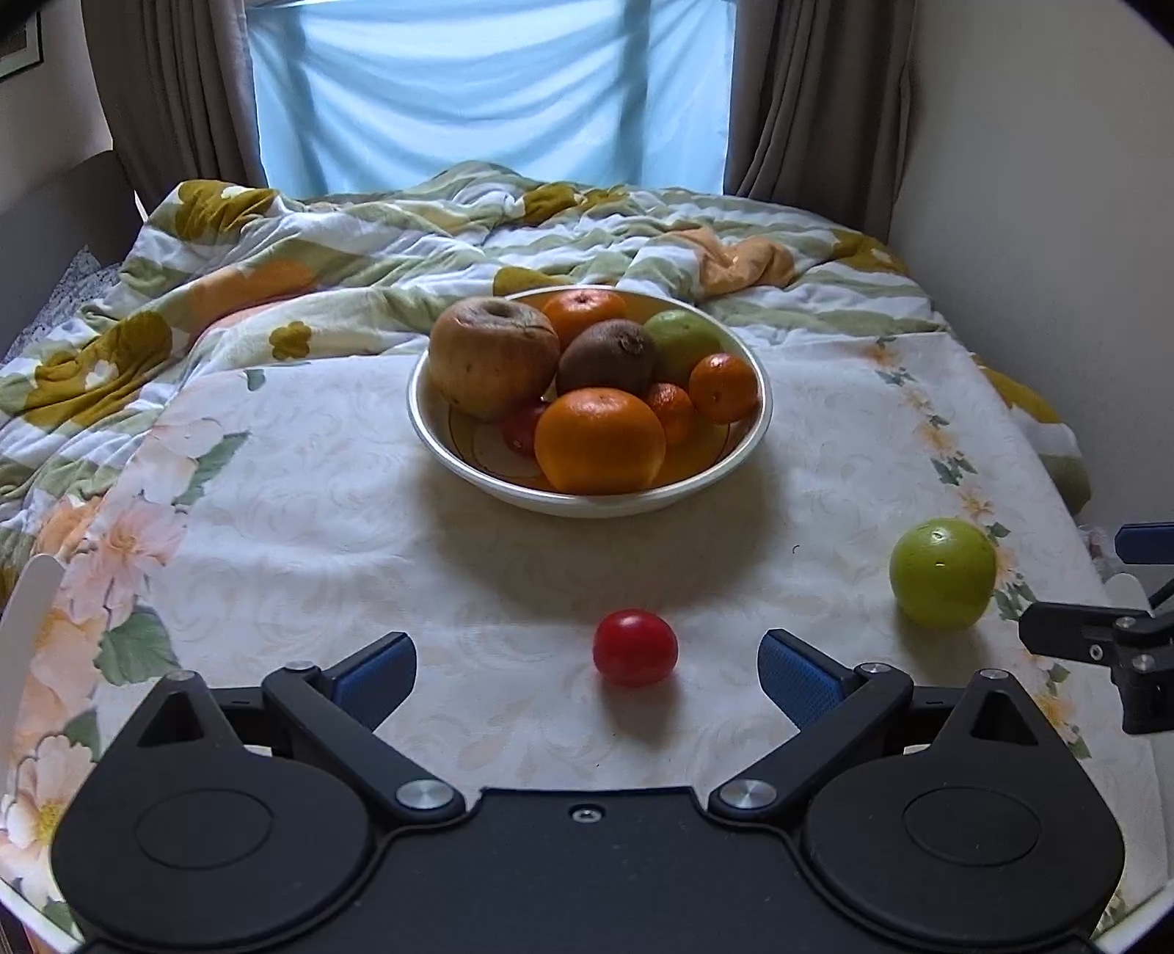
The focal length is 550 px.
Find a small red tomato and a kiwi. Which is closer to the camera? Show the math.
Small red tomato: pixel (633, 650), depth ≈ 19.5 cm
Kiwi: pixel (613, 352), depth ≈ 25.5 cm
Depths: 19.5 < 25.5
Closer to the camera: small red tomato
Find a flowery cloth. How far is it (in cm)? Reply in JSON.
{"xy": [279, 518], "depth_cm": 25.9}
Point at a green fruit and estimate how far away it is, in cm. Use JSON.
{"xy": [943, 568], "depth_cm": 19.7}
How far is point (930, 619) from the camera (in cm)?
20.7
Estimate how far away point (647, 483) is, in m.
0.241
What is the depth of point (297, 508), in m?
0.264
